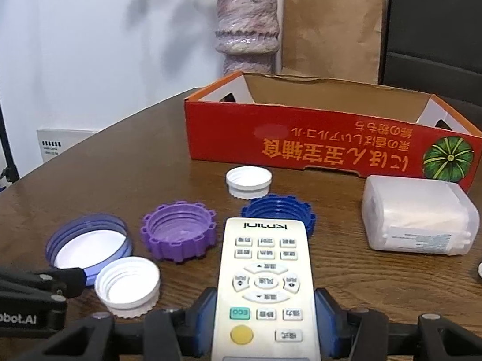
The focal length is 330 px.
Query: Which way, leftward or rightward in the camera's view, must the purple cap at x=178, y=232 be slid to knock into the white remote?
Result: Rightward
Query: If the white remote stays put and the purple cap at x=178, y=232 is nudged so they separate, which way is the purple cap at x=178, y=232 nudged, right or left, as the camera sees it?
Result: Left
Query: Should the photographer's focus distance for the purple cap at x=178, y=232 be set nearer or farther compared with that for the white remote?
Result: Farther
